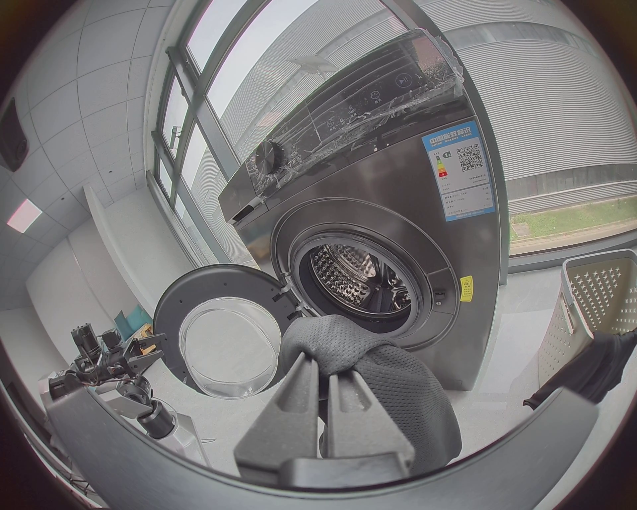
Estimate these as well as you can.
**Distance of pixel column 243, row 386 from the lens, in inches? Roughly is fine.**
Around 17 inches

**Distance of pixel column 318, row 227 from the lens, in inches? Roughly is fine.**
Around 13 inches

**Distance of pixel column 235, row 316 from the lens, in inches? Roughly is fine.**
Around 16 inches

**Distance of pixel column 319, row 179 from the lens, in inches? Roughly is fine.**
Around 10 inches

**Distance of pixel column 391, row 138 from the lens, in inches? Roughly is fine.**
Around 7 inches

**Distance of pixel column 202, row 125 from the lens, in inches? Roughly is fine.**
Around 42 inches

